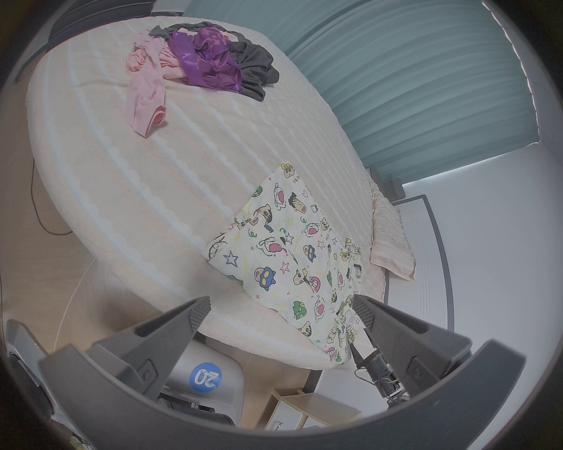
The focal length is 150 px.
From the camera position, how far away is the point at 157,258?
17.3 centimetres

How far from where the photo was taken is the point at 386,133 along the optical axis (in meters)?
1.154

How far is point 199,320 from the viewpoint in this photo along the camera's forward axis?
7.9cm

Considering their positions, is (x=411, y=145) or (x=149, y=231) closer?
(x=149, y=231)

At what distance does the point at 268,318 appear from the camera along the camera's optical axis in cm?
26.9

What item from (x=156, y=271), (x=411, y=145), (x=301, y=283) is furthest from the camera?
(x=411, y=145)

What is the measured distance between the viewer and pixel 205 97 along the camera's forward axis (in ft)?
0.863

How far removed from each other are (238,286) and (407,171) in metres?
2.008

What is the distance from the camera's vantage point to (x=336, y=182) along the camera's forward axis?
63.6cm

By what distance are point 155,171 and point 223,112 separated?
0.224 m

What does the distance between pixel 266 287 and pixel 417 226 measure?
1387 mm

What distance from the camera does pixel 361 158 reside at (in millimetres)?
1461

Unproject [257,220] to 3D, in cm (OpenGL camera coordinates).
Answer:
(-4.6, 0.9, -29.4)

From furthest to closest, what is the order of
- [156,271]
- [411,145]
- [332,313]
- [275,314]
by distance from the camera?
[411,145] → [332,313] → [275,314] → [156,271]

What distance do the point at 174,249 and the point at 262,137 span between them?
1.122ft

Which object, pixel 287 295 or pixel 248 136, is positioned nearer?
pixel 287 295

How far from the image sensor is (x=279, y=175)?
0.377 meters

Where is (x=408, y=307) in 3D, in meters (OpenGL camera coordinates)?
(0.803, -0.521, -0.700)

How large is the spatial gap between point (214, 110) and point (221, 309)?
41.2 centimetres

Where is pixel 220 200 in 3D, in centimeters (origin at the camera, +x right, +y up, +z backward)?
(-10.9, 4.5, -26.2)

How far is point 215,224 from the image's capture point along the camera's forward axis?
24.6 centimetres

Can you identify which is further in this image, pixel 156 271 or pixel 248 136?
pixel 248 136

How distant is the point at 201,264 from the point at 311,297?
0.863ft
